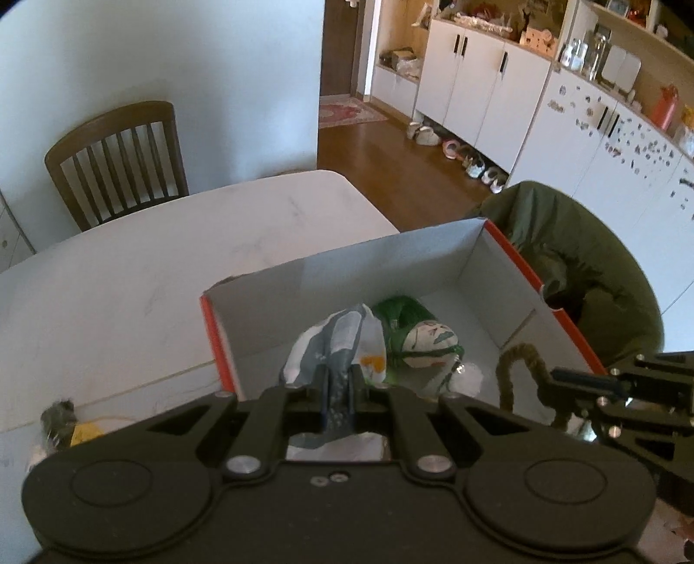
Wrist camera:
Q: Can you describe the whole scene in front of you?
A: I'm looking down at a pale table in a home, with an open white box with red edges on it holding a grey-and-white item and something green. A wooden slatted chair stands on the far side of the table and a dark green rounded seat is to the right. In the background, shoes are lined up on a wooden floor beneath white cabinets.
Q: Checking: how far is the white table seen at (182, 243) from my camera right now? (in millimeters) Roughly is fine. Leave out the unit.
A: 399
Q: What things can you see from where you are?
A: I can see a pale table, an open box with a few items in it, a wooden chair, a dark green seat, white cabinets, shoes and a patterned rug.
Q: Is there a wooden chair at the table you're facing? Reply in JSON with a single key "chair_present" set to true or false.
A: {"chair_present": true}
